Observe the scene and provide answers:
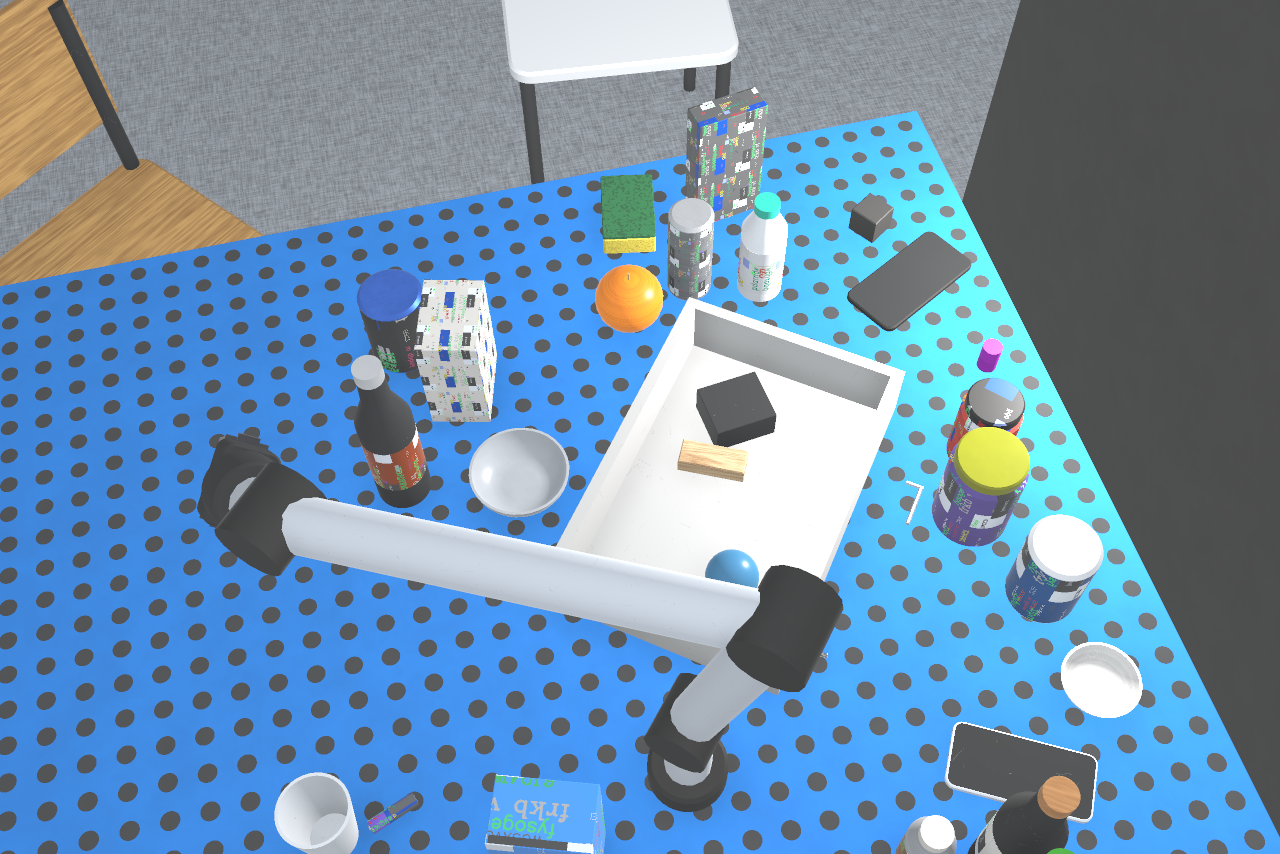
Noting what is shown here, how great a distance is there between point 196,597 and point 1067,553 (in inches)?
35.57

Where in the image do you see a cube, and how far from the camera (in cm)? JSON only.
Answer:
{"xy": [871, 217], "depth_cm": 163.1}

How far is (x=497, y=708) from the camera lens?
1340 mm

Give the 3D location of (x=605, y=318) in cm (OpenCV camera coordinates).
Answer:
(-4.1, -12.8, 155.3)

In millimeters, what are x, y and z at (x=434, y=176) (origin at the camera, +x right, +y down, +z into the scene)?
(-460, -561, 2957)

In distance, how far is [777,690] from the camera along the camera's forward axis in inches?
52.51

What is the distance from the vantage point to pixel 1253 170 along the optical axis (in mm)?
1276

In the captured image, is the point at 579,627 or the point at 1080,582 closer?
the point at 1080,582

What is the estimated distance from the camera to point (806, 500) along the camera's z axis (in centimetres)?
146.1

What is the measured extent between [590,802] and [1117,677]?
1.880ft

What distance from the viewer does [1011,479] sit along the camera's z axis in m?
1.330

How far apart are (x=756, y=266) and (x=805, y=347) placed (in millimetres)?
132

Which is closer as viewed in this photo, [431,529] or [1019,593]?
[431,529]

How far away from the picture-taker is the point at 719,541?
56.49 inches

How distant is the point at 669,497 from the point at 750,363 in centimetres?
20.2

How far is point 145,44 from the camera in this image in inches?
125.73

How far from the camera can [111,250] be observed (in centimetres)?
225.7

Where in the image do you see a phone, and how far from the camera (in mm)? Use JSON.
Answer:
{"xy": [909, 281], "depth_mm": 1615}

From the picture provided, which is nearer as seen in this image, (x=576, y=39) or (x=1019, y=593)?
(x=1019, y=593)
